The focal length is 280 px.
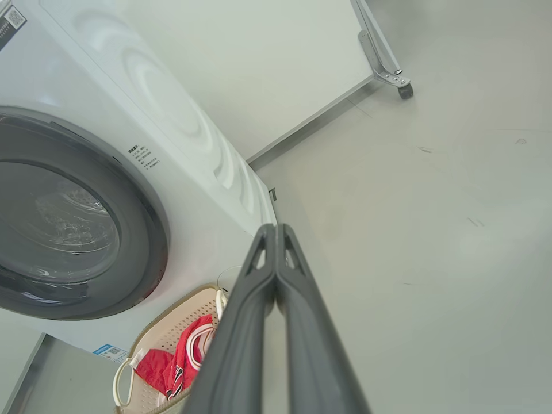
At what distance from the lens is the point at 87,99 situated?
0.428 metres

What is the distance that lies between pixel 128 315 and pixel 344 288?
530 millimetres

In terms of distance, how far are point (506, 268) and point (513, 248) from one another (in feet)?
0.122

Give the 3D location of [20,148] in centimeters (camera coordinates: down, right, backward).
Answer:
(-9.3, -40.2, -42.0)

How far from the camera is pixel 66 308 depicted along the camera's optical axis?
24.08 inches

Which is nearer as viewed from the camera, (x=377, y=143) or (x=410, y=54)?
(x=377, y=143)

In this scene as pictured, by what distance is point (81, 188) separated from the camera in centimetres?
51.5

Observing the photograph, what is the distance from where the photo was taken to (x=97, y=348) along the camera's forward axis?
2.373ft

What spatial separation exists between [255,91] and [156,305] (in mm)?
794

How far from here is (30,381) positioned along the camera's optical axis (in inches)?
41.89

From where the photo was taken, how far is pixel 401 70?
107.5cm

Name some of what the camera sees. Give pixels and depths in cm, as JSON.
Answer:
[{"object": "basket", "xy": [160, 322], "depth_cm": 64.9}, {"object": "door", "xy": [29, 212], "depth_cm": 54.0}]

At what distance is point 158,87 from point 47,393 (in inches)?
48.97

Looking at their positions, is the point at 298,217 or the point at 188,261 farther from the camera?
the point at 298,217

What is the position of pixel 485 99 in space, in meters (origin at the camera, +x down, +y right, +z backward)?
(-0.259, 0.504, -0.703)

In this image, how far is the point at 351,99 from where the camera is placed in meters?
1.173

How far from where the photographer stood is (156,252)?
0.522m

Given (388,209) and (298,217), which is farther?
(298,217)
